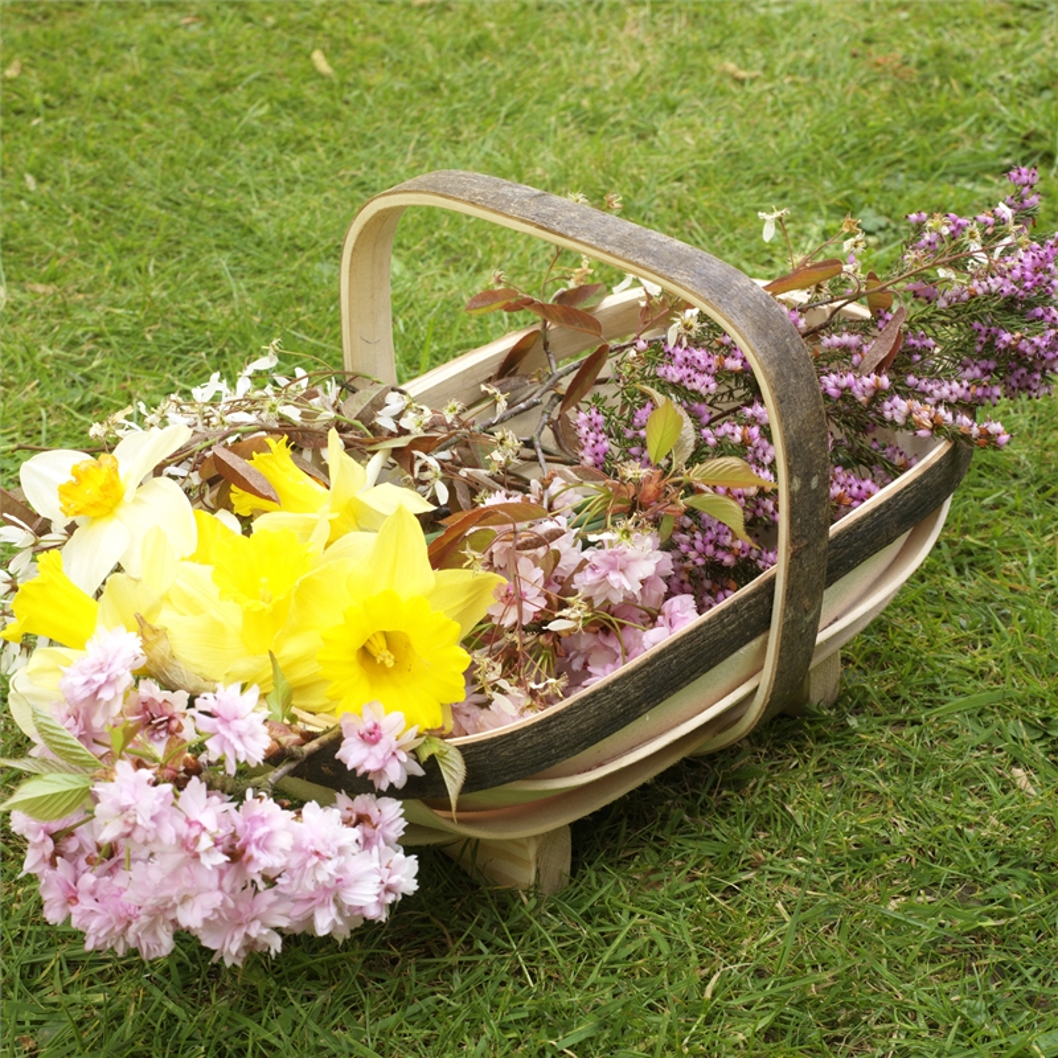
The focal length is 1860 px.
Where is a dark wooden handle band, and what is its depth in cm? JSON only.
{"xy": [698, 290], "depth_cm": 83.3}
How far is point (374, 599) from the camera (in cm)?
79.0
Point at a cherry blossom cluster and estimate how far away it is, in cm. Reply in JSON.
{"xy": [206, 827], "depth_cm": 73.6}
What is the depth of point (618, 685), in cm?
83.8
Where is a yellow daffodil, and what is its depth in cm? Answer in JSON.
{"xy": [392, 626], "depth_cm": 79.2}
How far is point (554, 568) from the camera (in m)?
0.892
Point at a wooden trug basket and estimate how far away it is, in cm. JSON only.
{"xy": [706, 652], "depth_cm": 86.6}
